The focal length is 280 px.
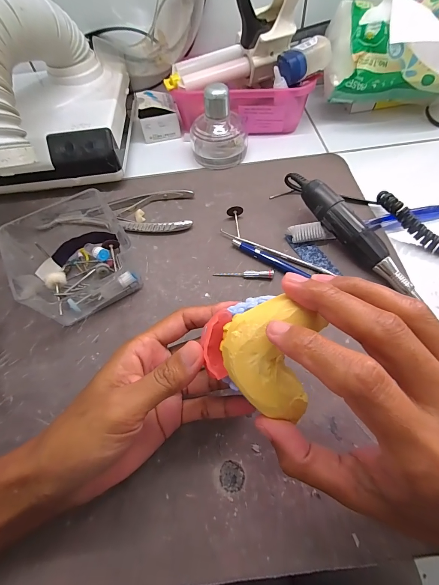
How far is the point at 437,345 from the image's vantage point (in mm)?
124

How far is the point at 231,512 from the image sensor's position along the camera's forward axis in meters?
0.189

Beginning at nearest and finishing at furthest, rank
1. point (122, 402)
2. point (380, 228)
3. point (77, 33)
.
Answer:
point (122, 402) → point (380, 228) → point (77, 33)

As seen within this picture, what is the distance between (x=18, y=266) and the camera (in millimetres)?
247

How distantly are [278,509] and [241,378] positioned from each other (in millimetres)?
110

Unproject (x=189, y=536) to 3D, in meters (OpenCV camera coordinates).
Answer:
(-0.019, 0.158, 0.184)

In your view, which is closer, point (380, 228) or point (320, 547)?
point (320, 547)

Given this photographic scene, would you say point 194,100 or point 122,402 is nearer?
point 122,402

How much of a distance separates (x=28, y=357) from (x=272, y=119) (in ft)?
1.339

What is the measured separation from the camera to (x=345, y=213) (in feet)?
0.900

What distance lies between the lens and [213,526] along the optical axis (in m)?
0.186

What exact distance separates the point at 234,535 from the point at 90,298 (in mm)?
219

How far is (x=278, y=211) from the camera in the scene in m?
0.331

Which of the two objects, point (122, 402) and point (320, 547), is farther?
point (320, 547)

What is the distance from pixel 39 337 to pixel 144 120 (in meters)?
0.318

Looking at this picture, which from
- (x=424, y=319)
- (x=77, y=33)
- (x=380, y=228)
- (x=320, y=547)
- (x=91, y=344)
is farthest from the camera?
(x=77, y=33)

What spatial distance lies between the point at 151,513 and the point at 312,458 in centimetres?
12.3

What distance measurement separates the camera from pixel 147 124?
400mm

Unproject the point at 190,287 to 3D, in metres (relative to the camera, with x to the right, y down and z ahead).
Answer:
(-0.029, -0.005, 0.282)

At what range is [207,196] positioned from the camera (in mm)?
348

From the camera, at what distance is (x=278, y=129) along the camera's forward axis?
1.319 feet

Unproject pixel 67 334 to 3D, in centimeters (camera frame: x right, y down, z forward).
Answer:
(-14.2, 3.9, 26.5)

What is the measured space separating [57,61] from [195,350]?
38.3 centimetres
